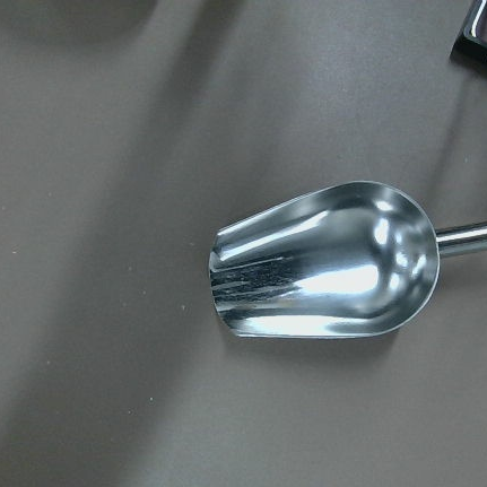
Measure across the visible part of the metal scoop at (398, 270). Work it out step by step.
Actual size ≈ 8.5 cm
Opposite edges: (398, 190), (398, 327)
Size in pixels = 327 − 190 = 137 px
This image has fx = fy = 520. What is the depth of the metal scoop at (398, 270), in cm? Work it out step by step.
Distance = focal length × actual size / size in pixels = 520 × 8.5 / 137 = 32.3 cm
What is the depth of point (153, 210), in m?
0.351
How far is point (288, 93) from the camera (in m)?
0.367
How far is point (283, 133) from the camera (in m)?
0.364
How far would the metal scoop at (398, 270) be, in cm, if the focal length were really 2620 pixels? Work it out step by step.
Distance = focal length × actual size / size in pixels = 2620 × 8.5 / 137 = 162.6 cm
